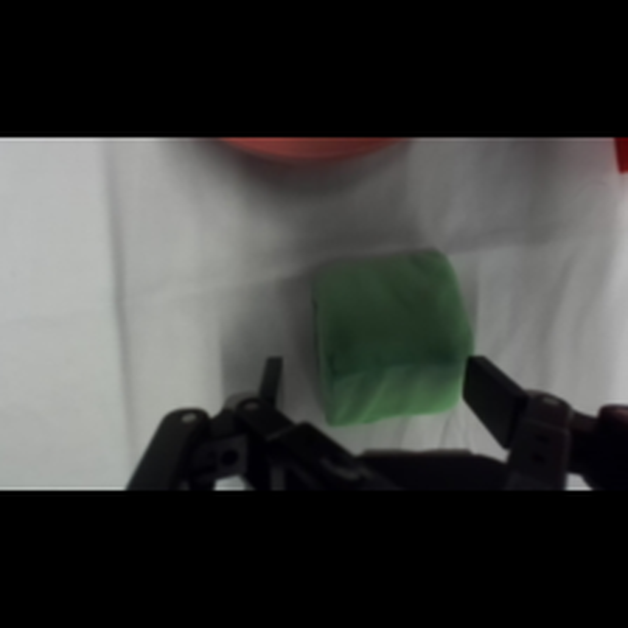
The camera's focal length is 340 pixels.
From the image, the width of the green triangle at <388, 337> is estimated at 8 centimeters.
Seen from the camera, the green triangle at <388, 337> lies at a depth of 17 centimeters.
